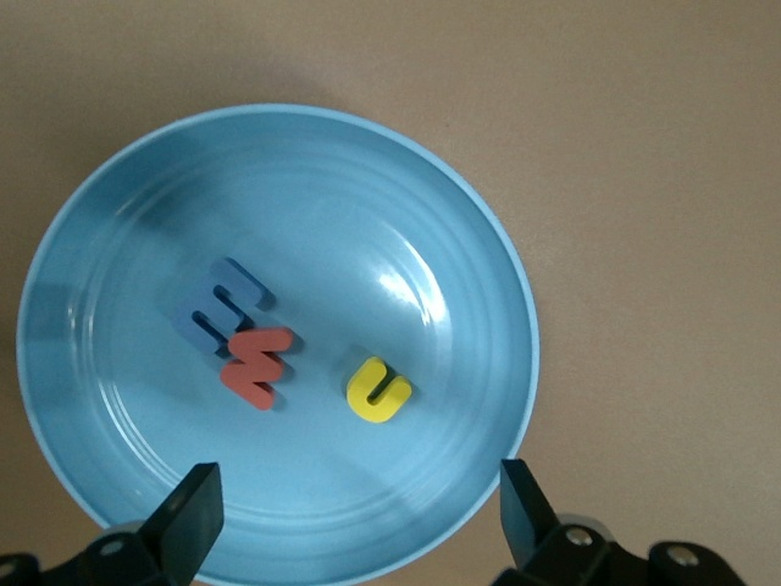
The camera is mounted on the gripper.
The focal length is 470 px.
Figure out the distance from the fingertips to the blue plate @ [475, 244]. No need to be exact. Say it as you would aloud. Four inches.
